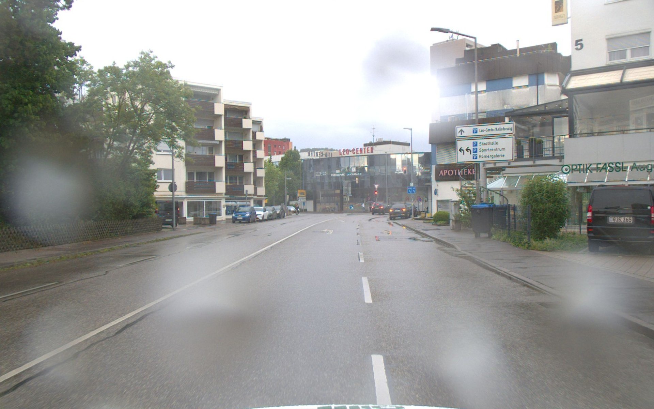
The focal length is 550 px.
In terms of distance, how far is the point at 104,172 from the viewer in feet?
88.4

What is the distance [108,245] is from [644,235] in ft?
65.2

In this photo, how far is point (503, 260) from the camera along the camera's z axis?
569 inches

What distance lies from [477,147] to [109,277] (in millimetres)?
16107

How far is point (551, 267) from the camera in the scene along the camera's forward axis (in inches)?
491

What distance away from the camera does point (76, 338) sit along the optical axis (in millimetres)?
6373

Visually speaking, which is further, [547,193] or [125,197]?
[125,197]

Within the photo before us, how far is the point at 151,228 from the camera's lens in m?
31.6

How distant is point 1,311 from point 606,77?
26512mm

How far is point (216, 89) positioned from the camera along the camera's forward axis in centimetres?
6094

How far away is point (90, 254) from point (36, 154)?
3857 millimetres

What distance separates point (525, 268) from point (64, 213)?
18831 mm

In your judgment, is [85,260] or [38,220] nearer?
[85,260]

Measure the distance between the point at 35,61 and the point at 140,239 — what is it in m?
11.1

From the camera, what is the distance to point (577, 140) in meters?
26.3

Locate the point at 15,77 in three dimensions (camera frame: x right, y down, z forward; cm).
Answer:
(-1111, -413, 1927)

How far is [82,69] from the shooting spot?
87.8 ft

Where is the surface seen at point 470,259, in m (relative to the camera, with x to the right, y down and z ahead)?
(3.83, 1.55, 15.27)

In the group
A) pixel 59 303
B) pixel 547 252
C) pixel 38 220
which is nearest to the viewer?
pixel 59 303

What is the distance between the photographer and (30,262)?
16.6 meters

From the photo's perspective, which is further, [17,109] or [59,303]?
[17,109]

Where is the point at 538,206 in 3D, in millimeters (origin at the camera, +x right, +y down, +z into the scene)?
(6921, 154, 18454)

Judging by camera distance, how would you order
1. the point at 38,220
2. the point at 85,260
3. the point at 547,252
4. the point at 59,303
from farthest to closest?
the point at 38,220 > the point at 85,260 > the point at 547,252 > the point at 59,303
